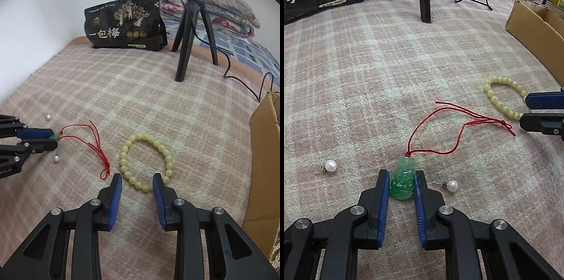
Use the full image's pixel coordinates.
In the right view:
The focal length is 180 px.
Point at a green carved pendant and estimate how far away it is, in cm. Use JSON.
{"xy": [403, 179], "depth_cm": 11.5}
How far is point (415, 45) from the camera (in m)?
0.188
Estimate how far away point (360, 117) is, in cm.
14.0
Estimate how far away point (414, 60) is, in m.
0.175
